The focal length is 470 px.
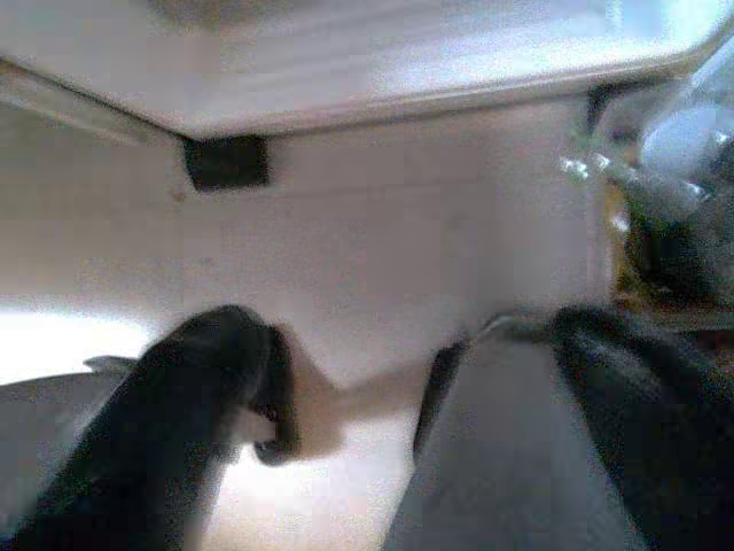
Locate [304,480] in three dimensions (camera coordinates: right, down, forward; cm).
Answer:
(-8.5, 29.4, 65.0)

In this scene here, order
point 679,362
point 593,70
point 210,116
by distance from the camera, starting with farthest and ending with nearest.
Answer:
1. point 210,116
2. point 593,70
3. point 679,362

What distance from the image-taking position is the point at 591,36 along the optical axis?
0.500m

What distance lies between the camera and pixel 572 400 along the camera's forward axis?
0.089m

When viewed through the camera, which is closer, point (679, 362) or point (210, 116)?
point (679, 362)

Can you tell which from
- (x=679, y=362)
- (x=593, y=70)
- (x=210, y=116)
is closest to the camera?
(x=679, y=362)

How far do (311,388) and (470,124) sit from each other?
420 mm

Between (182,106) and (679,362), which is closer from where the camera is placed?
(679,362)

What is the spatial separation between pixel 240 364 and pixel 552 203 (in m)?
0.572

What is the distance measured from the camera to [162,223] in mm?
733

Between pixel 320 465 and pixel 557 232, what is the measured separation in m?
0.444

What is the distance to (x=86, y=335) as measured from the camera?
0.752 metres

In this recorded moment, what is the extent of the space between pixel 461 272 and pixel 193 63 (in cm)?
44.7

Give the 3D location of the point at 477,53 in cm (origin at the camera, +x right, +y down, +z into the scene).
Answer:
(12.8, -24.6, 53.0)

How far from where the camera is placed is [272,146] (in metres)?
0.685

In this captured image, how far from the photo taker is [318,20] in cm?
57.2

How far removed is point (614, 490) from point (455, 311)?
547 mm

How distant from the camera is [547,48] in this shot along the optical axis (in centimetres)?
51.2

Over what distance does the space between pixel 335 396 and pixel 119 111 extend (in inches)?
17.80

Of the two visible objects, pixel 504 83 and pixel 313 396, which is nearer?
pixel 504 83

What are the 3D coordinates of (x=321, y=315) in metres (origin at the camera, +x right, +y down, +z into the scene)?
(-0.062, 0.064, 0.658)

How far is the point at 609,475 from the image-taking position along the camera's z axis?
0.248 feet

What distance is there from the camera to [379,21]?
0.558 m
